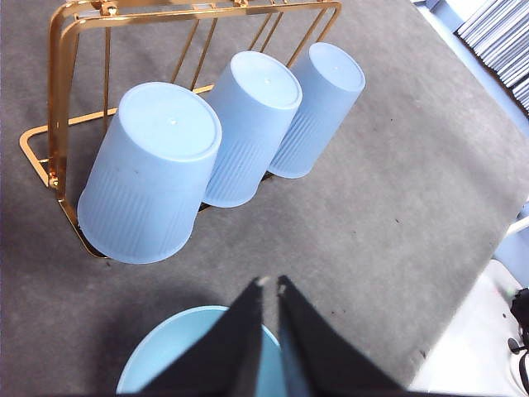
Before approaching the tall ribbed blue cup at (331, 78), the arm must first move forty-eight millimetres right and fifty-six millimetres up.
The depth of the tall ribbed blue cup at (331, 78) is three hundred millimetres.
